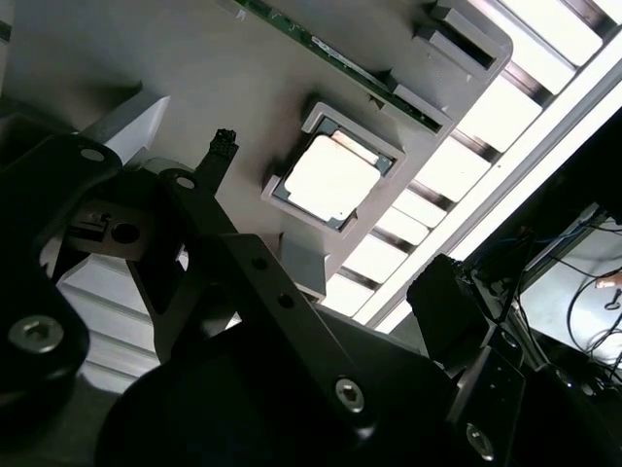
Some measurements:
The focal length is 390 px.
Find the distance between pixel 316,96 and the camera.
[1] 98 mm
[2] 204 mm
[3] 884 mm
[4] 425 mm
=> 2
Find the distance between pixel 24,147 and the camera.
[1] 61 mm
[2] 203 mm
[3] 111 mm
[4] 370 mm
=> 2
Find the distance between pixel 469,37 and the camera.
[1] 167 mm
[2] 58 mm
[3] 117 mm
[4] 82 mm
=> 1
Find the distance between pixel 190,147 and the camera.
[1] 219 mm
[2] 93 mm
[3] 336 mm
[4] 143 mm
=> 1
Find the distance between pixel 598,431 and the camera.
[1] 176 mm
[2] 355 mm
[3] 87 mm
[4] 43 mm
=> 3
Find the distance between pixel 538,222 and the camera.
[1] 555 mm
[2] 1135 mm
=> 2
